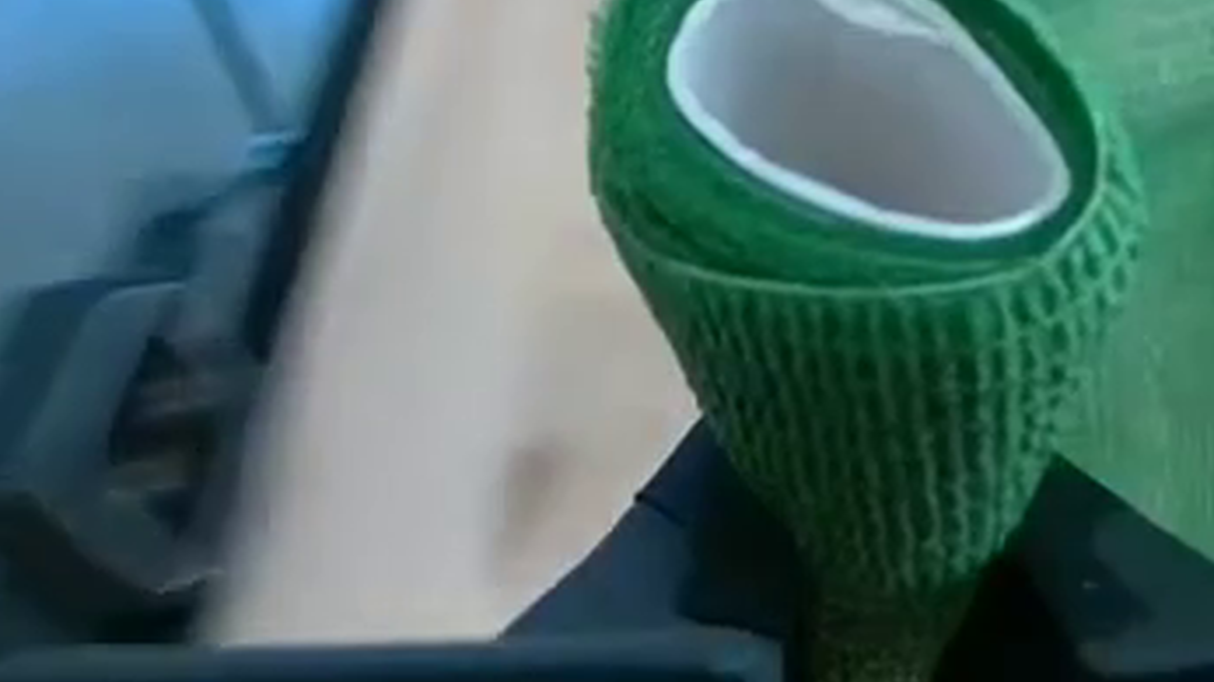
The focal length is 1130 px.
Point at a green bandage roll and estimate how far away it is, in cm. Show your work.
Position in the image: (851, 162)
Opposite edges: (695, 390), (1137, 232)
Apparent span = sqrt((1137 - 695)^2 + (390 - 232)^2) = 469 px
Real span ≈ 2.8 cm
Depth = focal length * real span / apparent span = 1130 * 2.8 / 469 = 6.7 cm
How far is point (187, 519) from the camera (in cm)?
19.8
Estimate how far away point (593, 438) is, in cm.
22.5
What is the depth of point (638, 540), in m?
0.070
